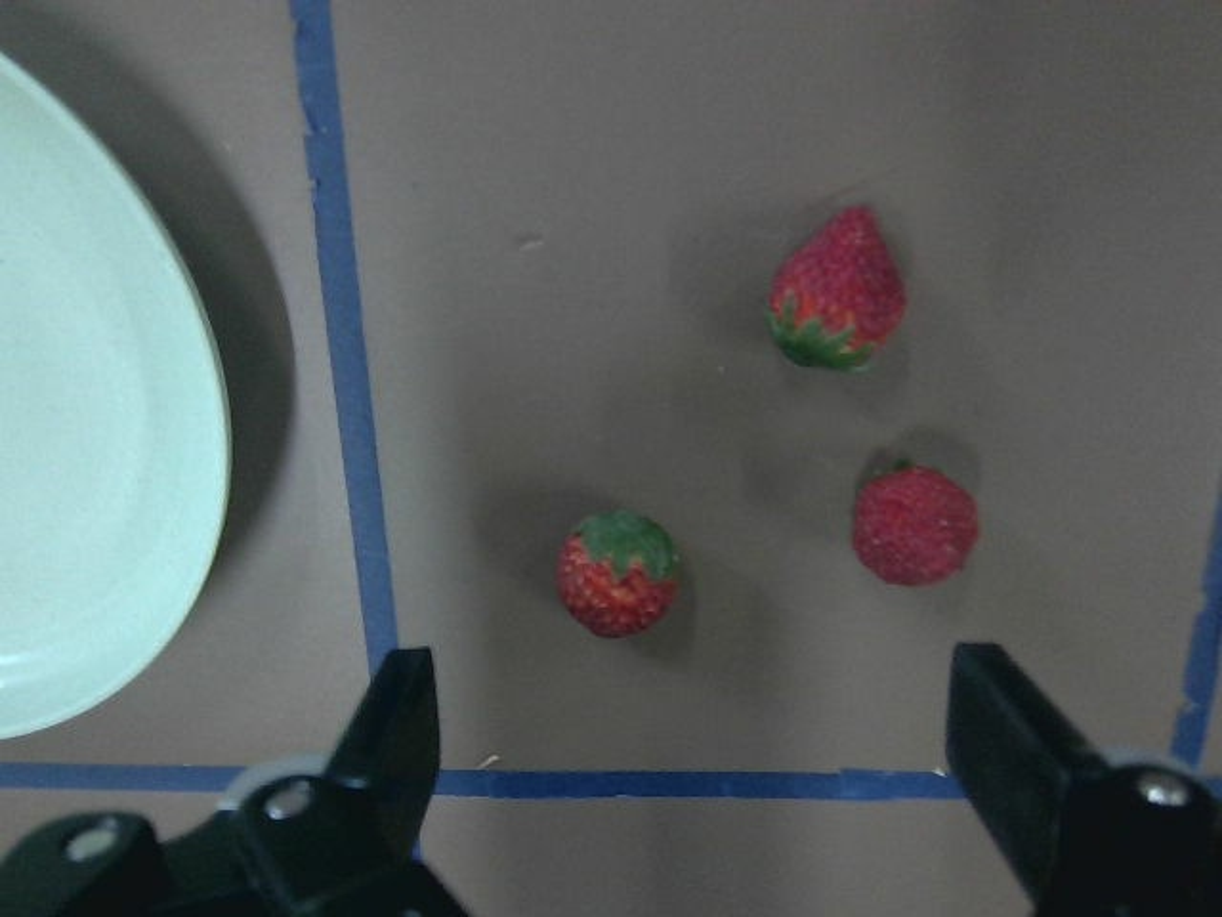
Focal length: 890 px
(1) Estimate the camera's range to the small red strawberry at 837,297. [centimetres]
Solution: Maybe 20.0 centimetres.
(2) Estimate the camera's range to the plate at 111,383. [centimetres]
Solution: Maybe 23.1 centimetres.
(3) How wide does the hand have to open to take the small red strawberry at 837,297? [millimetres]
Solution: My estimate is 32 millimetres.
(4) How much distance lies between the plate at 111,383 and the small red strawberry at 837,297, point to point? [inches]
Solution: That's roughly 7.3 inches.
